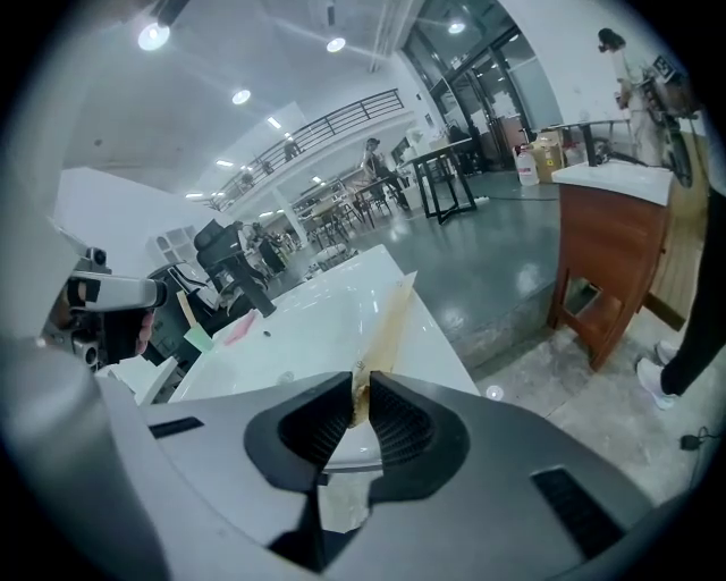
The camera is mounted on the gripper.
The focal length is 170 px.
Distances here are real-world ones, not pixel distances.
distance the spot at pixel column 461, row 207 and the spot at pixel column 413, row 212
About 1.05 m.

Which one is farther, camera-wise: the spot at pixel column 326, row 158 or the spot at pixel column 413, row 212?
The spot at pixel column 326, row 158 is the farther one.

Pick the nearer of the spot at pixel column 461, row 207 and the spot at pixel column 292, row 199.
Should be the spot at pixel column 461, row 207.

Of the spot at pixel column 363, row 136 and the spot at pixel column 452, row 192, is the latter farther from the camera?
no

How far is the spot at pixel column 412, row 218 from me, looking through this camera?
It's 2.56 m away.

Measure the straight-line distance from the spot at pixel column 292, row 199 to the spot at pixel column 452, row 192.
I'd say 5.83 m.

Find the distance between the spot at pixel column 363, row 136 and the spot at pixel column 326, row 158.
roughly 1.46 m

